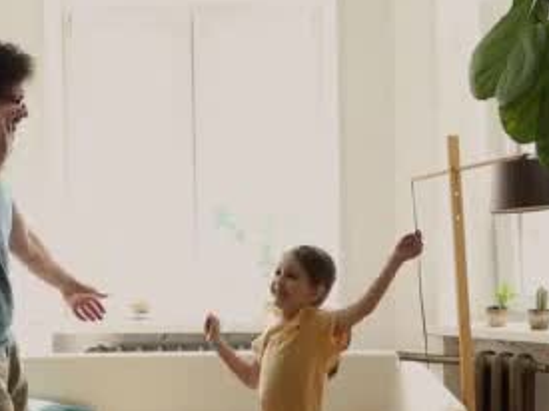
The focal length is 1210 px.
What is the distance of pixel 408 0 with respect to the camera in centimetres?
503

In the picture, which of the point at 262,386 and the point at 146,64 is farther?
the point at 146,64

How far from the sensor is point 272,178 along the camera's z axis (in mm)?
5481

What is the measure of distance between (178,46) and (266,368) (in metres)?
2.55

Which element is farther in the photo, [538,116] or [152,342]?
[152,342]

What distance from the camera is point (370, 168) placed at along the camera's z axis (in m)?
5.04

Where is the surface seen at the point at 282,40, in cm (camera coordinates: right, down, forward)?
(3, -74, 549)

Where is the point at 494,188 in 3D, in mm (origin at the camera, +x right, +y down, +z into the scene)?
(710, -54, 3964)

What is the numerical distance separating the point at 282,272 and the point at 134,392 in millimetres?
1340

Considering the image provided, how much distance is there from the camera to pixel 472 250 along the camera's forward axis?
16.3ft

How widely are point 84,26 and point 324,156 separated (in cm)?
123

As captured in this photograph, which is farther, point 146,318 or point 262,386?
point 146,318

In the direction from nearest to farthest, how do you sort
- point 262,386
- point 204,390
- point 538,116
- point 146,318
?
point 538,116
point 262,386
point 204,390
point 146,318

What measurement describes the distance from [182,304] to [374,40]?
56.8 inches

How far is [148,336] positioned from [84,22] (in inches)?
57.5

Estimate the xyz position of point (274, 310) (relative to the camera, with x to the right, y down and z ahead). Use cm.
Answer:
(0, 29, 338)

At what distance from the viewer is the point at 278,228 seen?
547 centimetres

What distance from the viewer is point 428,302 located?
4.98 m

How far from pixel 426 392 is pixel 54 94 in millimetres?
2178

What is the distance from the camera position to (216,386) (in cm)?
440

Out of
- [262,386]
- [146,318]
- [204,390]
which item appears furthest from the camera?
[146,318]

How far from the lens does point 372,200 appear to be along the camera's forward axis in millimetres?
5039

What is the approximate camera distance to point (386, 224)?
5034 mm
